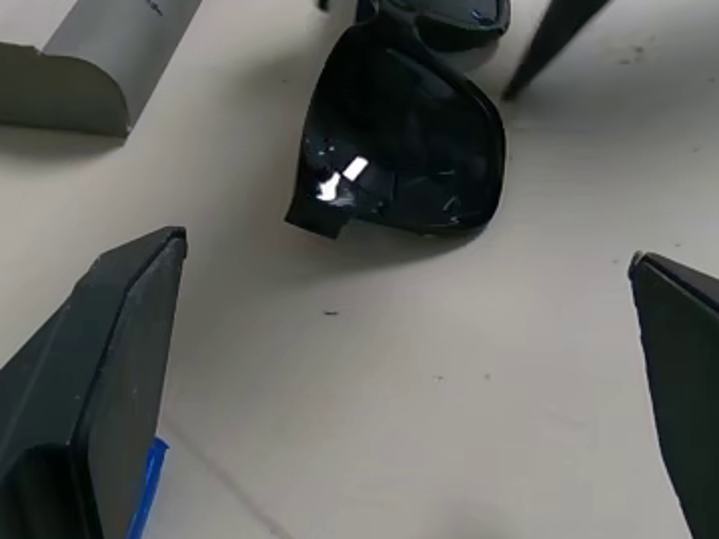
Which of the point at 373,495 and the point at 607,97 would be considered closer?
the point at 373,495

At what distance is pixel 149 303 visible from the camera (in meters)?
0.107

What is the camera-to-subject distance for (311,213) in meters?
0.186

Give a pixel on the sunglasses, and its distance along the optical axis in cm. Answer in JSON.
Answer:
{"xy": [409, 105], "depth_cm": 20.6}

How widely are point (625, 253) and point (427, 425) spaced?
0.226ft

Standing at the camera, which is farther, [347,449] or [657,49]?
[657,49]

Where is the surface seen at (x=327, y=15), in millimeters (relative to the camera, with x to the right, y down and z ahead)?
(-11, -86, 260)

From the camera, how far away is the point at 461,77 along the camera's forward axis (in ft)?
0.720

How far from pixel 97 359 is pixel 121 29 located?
15.2cm

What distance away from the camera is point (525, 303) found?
0.604 feet

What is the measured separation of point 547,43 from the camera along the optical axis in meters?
0.228

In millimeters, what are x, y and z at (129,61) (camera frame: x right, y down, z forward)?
(-64, -58, 213)

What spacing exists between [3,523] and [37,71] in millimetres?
164

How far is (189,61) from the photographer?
0.244m

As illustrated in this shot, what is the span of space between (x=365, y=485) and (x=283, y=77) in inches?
5.22

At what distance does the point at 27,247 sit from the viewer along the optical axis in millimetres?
195

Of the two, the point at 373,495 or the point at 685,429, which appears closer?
the point at 685,429

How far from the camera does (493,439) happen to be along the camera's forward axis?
0.162 meters
